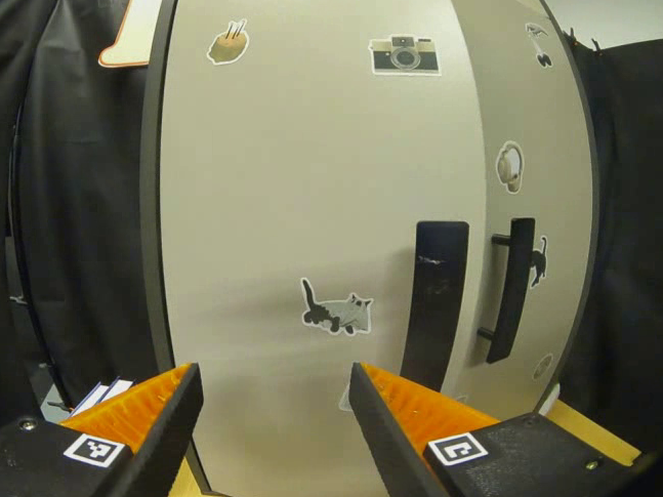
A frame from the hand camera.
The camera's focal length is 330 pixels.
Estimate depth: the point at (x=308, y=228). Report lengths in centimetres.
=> 25.7 centimetres
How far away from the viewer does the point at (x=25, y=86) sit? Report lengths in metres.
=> 0.375 metres
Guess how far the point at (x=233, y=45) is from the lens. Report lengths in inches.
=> 8.8 inches
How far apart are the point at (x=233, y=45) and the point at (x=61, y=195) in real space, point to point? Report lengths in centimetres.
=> 54.9 centimetres
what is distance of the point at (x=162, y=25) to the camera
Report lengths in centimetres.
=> 21.5 centimetres
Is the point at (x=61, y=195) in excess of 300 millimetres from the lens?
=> Yep
